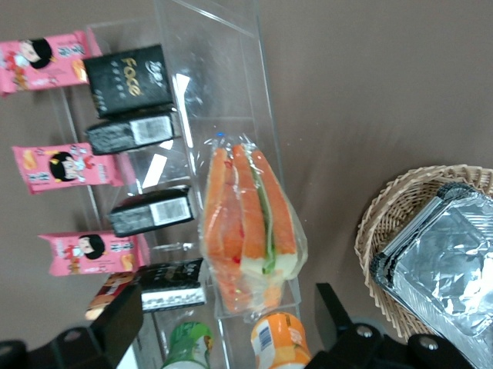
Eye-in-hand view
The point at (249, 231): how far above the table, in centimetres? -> Approximately 24.3 cm.
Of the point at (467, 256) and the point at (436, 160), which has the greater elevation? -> The point at (467, 256).
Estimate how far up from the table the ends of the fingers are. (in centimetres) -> Approximately 25.6 cm.
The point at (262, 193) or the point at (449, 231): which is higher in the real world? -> The point at (262, 193).
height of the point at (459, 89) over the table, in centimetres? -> Approximately 0.0 cm.
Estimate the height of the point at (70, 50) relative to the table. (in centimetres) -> Approximately 6.6 cm.
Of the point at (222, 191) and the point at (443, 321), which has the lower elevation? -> The point at (443, 321).
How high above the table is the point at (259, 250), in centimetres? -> Approximately 25.3 cm.
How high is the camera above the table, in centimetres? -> Approximately 39.8 cm.
